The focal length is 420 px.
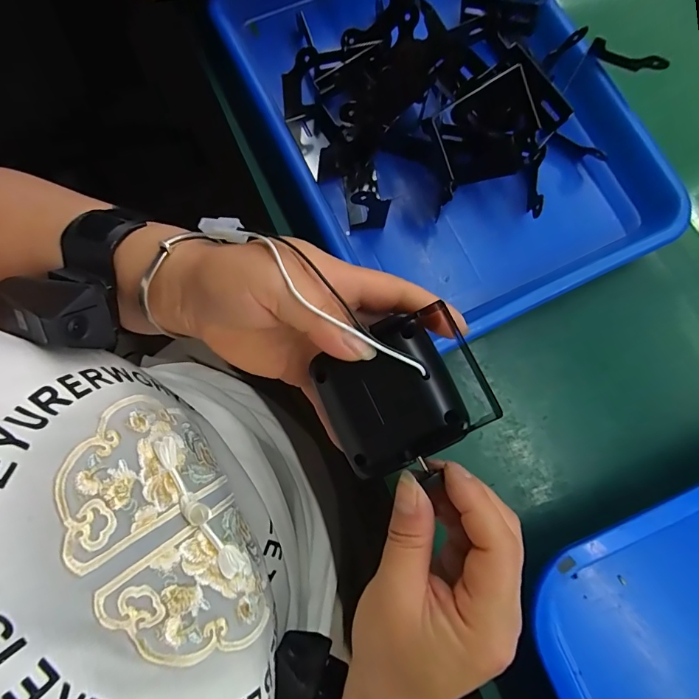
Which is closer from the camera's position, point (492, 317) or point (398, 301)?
point (398, 301)

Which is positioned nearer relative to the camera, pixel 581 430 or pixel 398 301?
pixel 398 301

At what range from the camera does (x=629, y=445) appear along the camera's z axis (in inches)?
11.49

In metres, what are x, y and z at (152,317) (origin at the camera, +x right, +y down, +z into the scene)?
(-0.108, -0.018, 0.232)

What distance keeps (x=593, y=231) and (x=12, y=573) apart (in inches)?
15.35

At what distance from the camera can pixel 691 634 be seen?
0.270 meters

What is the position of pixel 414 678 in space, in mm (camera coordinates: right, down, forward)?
(27, 137, 176)

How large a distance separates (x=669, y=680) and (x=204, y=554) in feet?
0.966

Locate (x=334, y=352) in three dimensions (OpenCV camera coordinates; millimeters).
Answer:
(-7, 1, 196)

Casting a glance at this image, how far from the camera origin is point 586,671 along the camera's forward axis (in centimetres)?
26.1

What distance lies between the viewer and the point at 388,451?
20.4 centimetres

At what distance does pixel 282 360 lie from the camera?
237mm

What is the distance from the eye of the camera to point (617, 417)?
296mm

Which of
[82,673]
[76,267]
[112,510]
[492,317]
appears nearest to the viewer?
[82,673]

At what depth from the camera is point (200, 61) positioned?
955mm

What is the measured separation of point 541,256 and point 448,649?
25.8cm

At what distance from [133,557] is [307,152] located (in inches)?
12.86

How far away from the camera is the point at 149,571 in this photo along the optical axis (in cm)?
18.7

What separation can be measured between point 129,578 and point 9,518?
5.3 centimetres

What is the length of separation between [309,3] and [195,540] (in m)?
0.411

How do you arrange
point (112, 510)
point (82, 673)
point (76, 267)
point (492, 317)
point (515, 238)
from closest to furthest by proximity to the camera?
point (82, 673) < point (112, 510) < point (76, 267) < point (492, 317) < point (515, 238)

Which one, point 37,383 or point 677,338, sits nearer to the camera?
point 37,383

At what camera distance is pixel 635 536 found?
0.236 m
